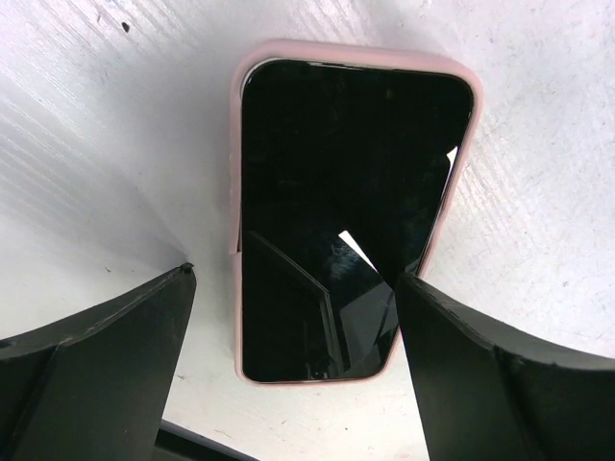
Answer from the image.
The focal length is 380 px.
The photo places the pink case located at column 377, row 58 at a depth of 11cm.
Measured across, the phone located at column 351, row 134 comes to 8cm.
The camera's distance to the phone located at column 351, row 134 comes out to 12cm.
